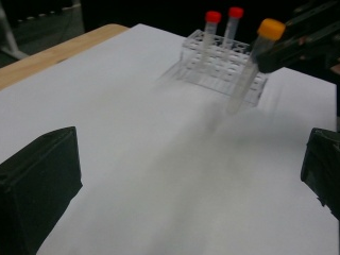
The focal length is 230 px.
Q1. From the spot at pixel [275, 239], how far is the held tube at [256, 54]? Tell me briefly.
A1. Somewhere around 7.5 in.

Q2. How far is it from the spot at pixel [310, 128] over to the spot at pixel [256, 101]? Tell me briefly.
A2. Looks like 3.8 in.

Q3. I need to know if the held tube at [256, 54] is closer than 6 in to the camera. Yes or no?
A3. no

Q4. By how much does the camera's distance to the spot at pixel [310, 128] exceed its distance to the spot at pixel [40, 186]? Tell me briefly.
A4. Around 12.2 in, I think.

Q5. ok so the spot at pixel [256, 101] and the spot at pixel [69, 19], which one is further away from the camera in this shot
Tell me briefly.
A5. The spot at pixel [69, 19] is further away.

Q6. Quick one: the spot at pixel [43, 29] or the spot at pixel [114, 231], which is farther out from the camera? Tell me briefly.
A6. The spot at pixel [43, 29], it's more distant.

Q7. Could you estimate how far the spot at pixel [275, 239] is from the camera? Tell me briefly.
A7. Around 9.3 in.

